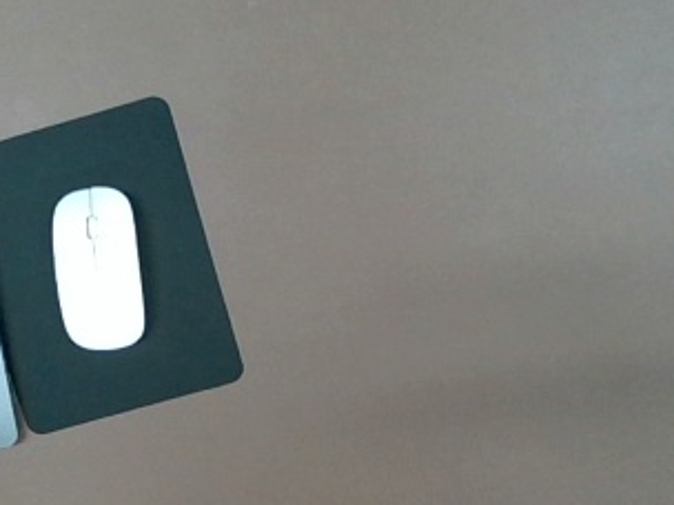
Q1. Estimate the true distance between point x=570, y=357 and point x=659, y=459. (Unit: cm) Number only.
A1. 10.3

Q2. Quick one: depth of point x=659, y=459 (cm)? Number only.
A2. 64.3

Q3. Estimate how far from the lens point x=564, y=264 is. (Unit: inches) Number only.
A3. 24.8

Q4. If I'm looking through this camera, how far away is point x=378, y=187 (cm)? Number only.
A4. 61.5

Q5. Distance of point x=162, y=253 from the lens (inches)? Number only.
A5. 23.6

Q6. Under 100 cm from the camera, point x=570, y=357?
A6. yes

